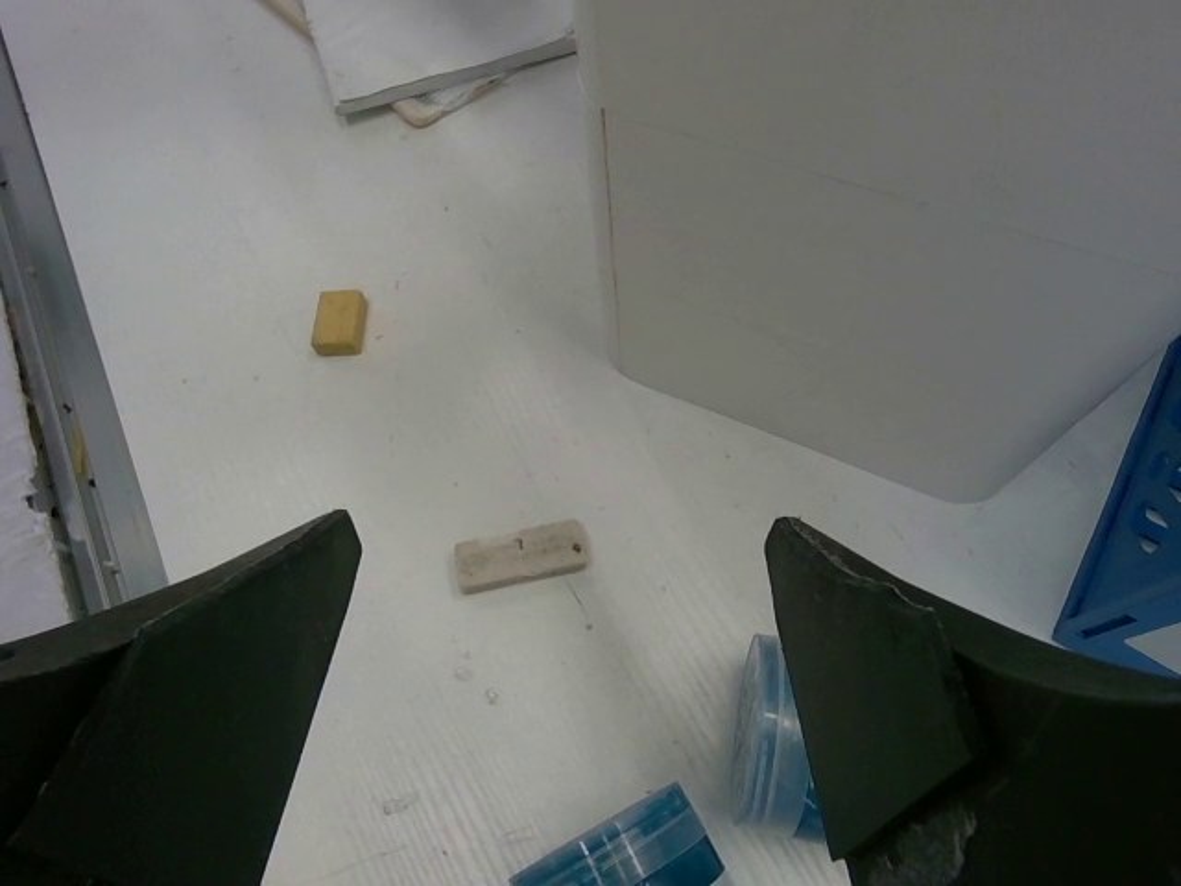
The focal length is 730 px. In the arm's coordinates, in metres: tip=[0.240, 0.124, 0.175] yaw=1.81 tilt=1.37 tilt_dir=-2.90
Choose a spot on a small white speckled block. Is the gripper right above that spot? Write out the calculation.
Small white speckled block: pixel (556, 549)
Spot straight below the gripper: (595, 677)
Error right in the picture ≈ -0.017 m
Error up in the picture ≈ 0.053 m
Picture right, in the arm's axes = (cos(yaw), sin(yaw)) = (cos(1.81), sin(1.81)) = (-0.237, 0.972)
Picture up, in the arm's axes = (-sin(yaw), cos(yaw)) = (-0.972, -0.237)
Move = error right × picture right + error up × picture up = -0.017 × (-0.237, 0.972) + 0.053 × (-0.972, -0.237) = (-0.047, -0.029) m
Target = tip + move = (0.240, 0.124) + (-0.047, -0.029) = (0.193, 0.095) m
Distance to move = √((-0.047)² + (-0.029)²) = 0.055 m
Lined up (within 0.02 m)? 0.055 ≥ 0.02, so no
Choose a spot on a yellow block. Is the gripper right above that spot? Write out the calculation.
Yellow block: pixel (338, 333)
Spot straight below the gripper: (595, 677)
Error right in the picture ≈ -0.129 m
Error up in the picture ≈ 0.165 m
Picture right, in the arm's axes = (cos(yaw), sin(yaw)) = (cos(1.81), sin(1.81)) = (-0.237, 0.972)
Picture up, in the arm's axes = (-sin(yaw), cos(yaw)) = (-0.972, -0.237)
Move = error right × picture right + error up × picture up = -0.129 × (-0.237, 0.972) + 0.165 × (-0.972, -0.237) = (-0.130, -0.164) m
Target = tip + move = (0.240, 0.124) + (-0.130, -0.164) = (0.110, -0.040) m
Distance to move = √((-0.130)² + (-0.164)²) = 0.209 m
Lined up (within 0.02 m)? 0.209 ≥ 0.02, so no
